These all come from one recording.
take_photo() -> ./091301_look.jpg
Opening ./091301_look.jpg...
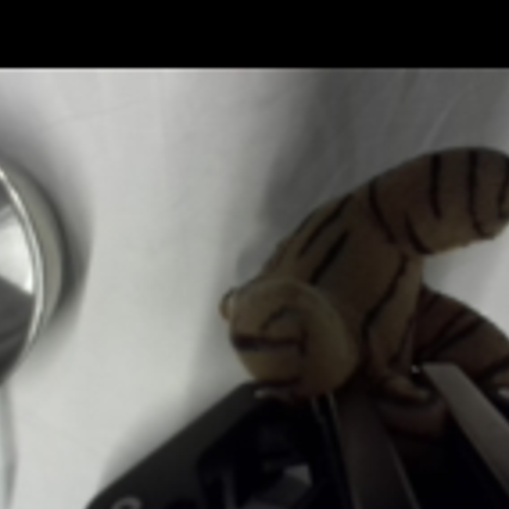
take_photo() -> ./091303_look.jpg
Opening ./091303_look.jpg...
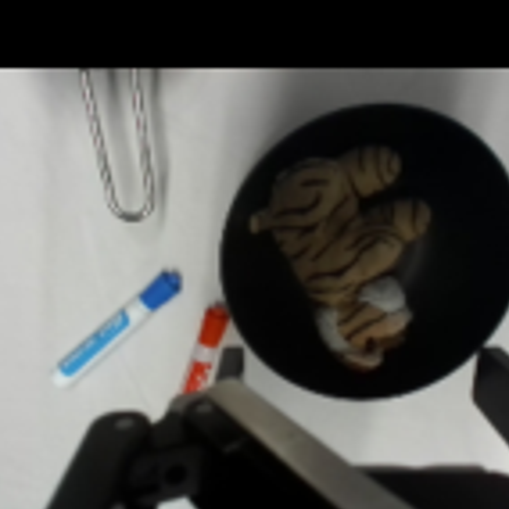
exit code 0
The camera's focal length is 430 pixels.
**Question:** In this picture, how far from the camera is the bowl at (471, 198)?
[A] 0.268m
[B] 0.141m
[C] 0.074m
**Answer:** A

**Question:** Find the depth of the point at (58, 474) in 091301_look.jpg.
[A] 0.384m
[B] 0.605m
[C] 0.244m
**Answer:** C

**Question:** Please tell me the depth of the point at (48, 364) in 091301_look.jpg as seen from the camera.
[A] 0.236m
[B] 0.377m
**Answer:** A

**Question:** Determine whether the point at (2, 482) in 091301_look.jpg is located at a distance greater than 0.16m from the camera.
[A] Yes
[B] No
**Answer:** A

